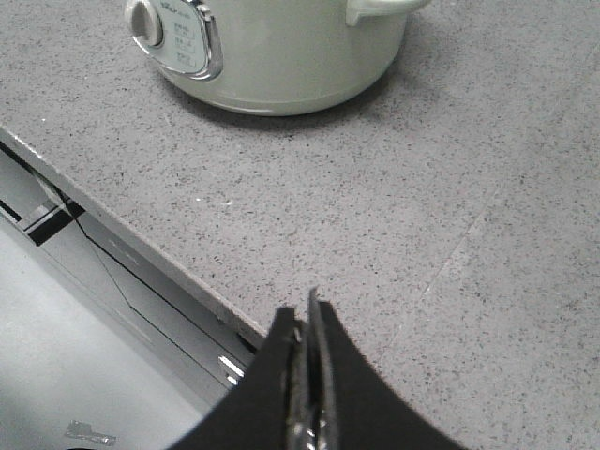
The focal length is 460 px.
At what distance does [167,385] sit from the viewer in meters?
1.105

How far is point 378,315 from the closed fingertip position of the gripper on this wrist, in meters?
0.202

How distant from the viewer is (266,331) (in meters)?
0.299

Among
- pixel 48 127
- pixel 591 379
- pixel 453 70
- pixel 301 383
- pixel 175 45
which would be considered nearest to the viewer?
pixel 301 383

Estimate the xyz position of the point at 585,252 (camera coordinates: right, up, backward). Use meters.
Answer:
(0.213, -0.029, -0.344)

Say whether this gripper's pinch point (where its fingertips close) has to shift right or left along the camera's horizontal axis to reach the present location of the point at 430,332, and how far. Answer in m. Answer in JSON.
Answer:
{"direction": "right", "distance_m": 0.085}

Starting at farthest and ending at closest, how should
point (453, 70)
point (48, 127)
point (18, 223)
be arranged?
point (18, 223) → point (453, 70) → point (48, 127)

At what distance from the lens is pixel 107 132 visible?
39.2 centimetres

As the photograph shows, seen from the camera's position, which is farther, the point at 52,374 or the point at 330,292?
the point at 52,374

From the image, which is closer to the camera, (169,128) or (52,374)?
(169,128)

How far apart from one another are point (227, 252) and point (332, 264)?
76 mm

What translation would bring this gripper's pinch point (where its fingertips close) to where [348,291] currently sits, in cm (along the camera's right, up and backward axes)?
(3.2, -2.1, -20.1)

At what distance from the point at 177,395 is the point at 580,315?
980 millimetres

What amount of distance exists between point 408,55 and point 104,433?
1027 mm

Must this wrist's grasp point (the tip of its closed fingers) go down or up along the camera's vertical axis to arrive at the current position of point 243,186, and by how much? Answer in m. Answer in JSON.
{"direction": "up", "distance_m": 0.054}

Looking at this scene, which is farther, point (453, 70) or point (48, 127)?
point (453, 70)

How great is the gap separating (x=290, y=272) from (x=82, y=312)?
105.8cm

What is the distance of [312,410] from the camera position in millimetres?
101

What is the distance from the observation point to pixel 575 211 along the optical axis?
0.366 meters

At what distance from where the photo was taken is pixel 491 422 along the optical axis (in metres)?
0.273

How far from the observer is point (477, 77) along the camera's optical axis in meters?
0.457

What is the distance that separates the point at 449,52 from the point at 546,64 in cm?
9.7

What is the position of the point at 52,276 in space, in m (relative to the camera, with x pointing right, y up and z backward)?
(-0.661, -0.168, -1.257)

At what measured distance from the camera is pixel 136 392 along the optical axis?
1.097m

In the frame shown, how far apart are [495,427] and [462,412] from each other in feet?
0.064

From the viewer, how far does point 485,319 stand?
310 millimetres

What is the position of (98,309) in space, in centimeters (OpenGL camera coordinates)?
(-51.5, -24.9, -120.8)
